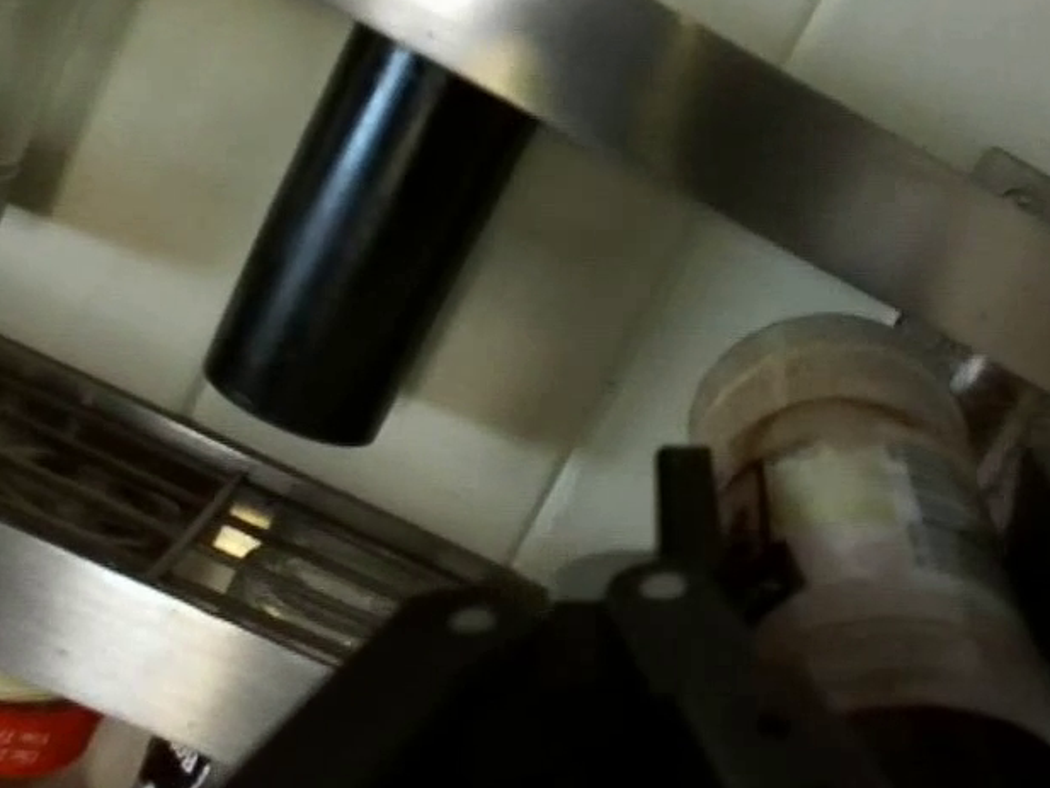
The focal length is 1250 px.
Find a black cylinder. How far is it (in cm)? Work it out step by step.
Position in the image: (414, 138)
Edge pixels: (274, 202), (448, 292)
Size in the image = √((448 - 274)² + (292 - 202)²) = 196 px
Real size ≈ 3.8 cm
Distance from the camera = focal length · real size / size in the image = 1250 · 3.8 / 196 = 24.2 cm
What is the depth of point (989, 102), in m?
0.292
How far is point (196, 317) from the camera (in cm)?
29.0
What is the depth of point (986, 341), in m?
0.215
